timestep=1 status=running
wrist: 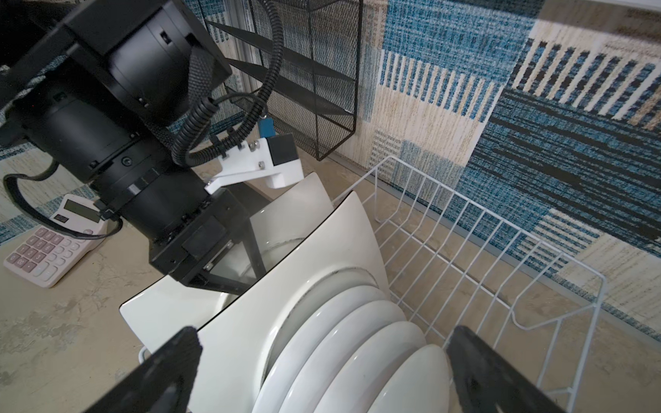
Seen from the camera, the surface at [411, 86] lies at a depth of 47.2 cm.
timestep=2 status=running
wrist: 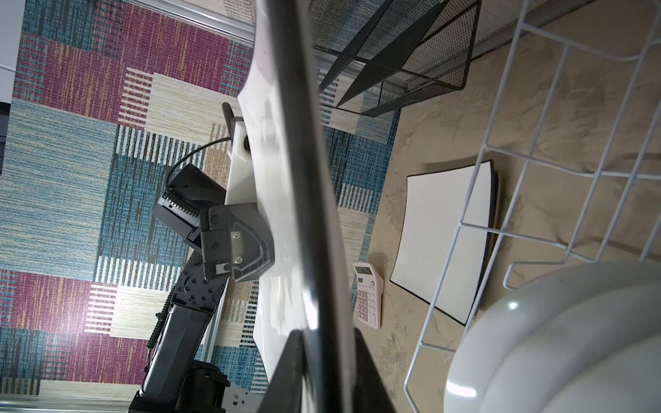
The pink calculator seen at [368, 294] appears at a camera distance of 67.2 cm.
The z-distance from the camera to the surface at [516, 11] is 40.2 cm.
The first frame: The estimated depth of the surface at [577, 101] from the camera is 34.0 cm.
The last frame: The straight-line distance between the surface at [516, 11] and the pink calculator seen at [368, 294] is 59.8 cm.
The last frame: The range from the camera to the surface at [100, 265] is 67.7 cm.
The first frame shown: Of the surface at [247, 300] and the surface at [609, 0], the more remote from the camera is the surface at [609, 0].
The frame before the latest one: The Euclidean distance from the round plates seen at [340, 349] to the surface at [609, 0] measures 39.3 cm.
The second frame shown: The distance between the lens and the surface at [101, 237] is 66.8 cm.
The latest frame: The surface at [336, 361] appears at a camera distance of 6.6 cm.
